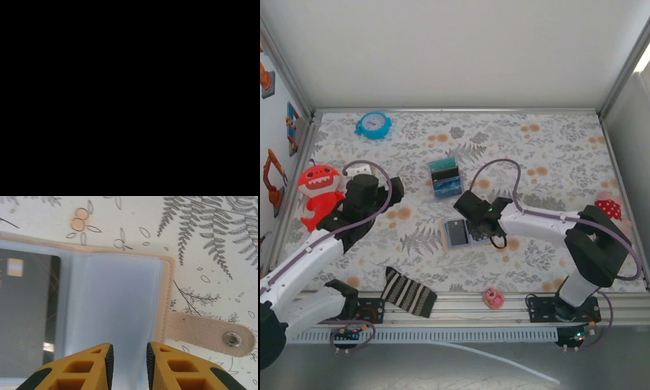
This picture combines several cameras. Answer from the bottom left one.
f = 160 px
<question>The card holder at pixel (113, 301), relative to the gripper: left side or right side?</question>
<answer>left</answer>
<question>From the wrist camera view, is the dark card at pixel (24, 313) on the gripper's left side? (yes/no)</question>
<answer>Yes</answer>
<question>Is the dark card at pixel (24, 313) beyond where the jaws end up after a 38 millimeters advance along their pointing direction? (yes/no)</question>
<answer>No</answer>
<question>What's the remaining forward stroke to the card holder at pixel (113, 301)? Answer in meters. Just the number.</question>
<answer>0.028</answer>
